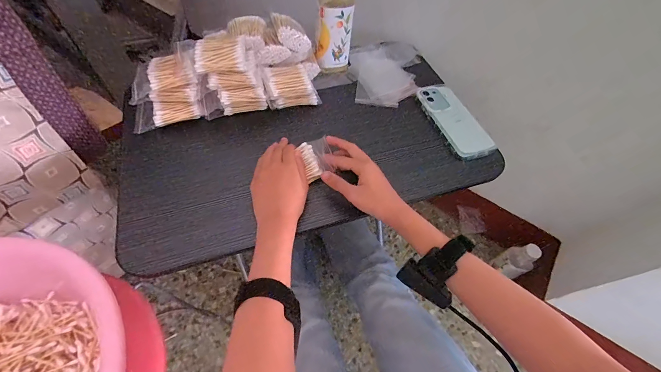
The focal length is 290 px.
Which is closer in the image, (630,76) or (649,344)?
(630,76)

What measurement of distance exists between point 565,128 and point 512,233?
0.39 metres

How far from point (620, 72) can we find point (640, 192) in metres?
0.28

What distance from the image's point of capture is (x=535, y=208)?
2.474 ft

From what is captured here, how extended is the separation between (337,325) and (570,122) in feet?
2.25

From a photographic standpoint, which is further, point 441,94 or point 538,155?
point 538,155

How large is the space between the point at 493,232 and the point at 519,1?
61.3cm

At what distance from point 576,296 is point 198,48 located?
870mm

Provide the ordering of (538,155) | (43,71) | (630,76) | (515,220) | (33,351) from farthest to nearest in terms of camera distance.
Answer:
(515,220) → (538,155) → (43,71) → (630,76) → (33,351)

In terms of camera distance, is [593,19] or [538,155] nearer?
[593,19]

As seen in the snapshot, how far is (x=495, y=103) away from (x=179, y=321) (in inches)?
36.82

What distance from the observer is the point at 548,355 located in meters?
0.28

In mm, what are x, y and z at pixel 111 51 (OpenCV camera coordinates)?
(-736, -451, 984)

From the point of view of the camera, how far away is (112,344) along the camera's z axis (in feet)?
0.91

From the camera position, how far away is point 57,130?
45.9cm

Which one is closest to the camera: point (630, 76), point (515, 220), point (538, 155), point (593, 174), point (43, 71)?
point (630, 76)

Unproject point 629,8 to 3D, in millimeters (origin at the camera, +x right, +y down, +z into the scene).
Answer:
(301, -179, 295)

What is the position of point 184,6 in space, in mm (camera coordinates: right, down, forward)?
(-546, -673, 1096)

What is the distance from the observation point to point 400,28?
2.368 feet

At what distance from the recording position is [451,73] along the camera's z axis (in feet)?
2.19

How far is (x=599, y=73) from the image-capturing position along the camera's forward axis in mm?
402

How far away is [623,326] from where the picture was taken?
588 millimetres

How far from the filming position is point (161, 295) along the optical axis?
2.562 feet
